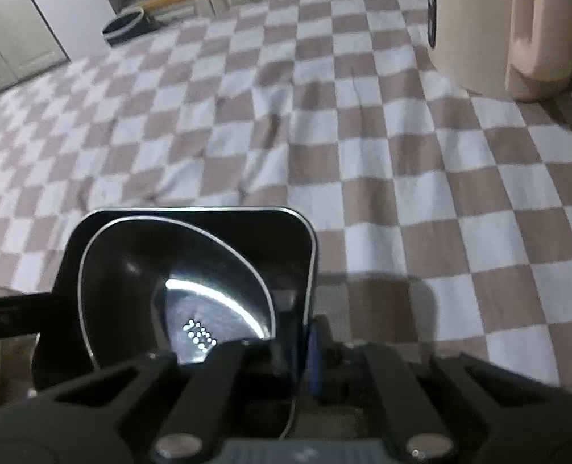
Please report the distance between the lens and the spot at pixel [330, 300]. A rough figure will do. 238mm
Estimate depth: the checked cloth at pixel [418, 194]. A rough figure will do. 262mm
Does the spot at pixel [335, 379] or the spot at pixel [277, 54] sit farther from the camera? the spot at pixel [277, 54]
